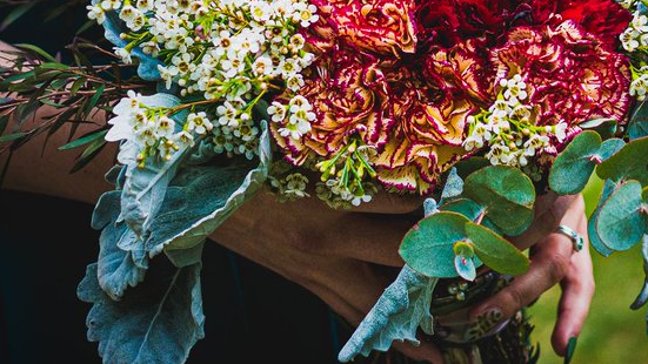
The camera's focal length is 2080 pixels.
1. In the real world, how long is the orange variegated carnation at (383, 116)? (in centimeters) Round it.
7
